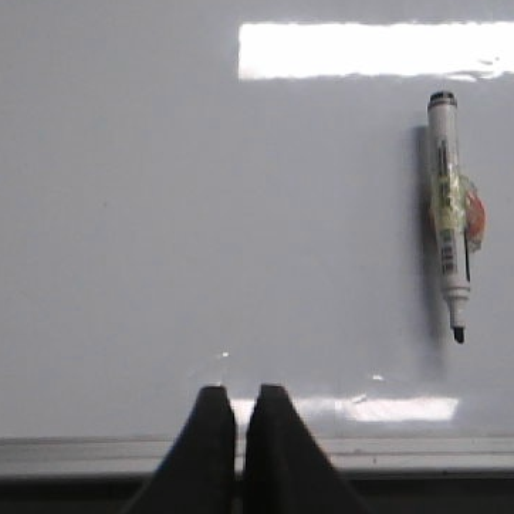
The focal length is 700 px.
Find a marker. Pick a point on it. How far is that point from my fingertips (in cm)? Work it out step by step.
Where the fingertips would meet: pixel (241, 436), depth ≈ 11.6 cm
Marker: pixel (449, 202), depth ≈ 35.5 cm
Forward = object depth − fingertip depth = 35.5 − 11.6 = 23.9 cm
Right of the fingertips ≈ 10.4 cm
Down from the fingertips ≈ -5.1 cm
Straight-line distance = √(forward² + right² + down²) = √(23.9² + 10.4² + (-5.1)²) = 26.6 cm
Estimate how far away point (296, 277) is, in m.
0.361
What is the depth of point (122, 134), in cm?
38.1
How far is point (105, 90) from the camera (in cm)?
39.0
